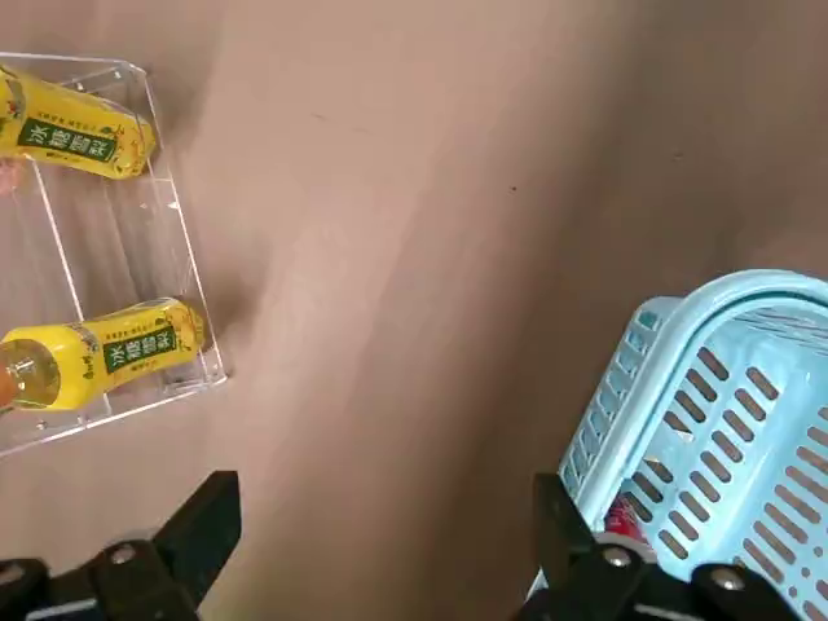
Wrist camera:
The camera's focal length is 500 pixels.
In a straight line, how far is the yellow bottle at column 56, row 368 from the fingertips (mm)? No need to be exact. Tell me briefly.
Measured from the fingertips, the yellow bottle at column 56, row 368 is 291 millimeters away.
